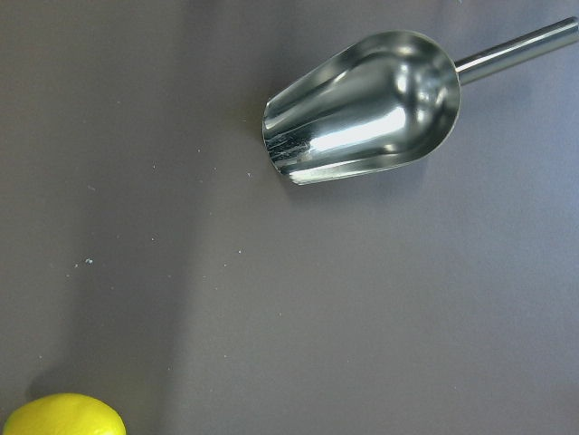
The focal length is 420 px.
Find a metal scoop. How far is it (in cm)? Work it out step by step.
Location: (362, 105)
Edge pixels: (395, 32), (447, 136)
Size in the image = √((447 - 395)² + (136 - 32)²) = 116 px
True size ≈ 8.5 cm
Depth = focal length × true size / size in the image = 420 × 8.5 / 116 = 30.8 cm
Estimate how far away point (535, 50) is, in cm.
30.0
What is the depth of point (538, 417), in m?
0.369
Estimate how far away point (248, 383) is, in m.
0.348
